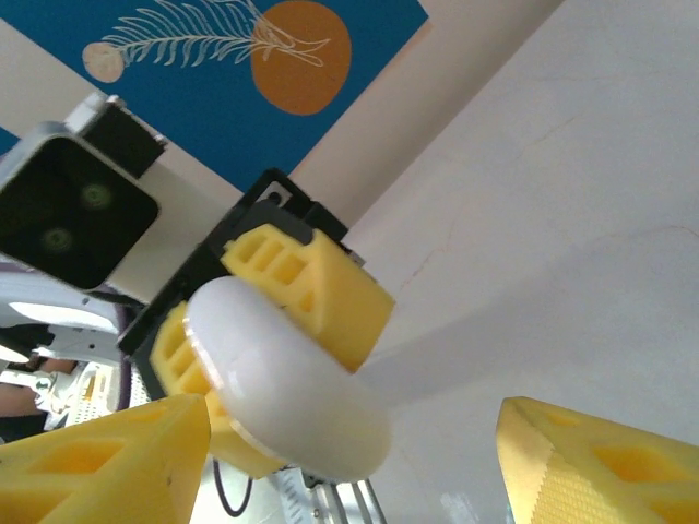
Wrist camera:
> distance camera pixel (158, 86)
Give it in millimeters.
612
> distance camera pixel (605, 367)
Give it in millimeters.
380
> distance camera pixel (563, 228)
Give it in millimeters.
478
> distance camera pixel (140, 357)
Give it in millimeters.
139
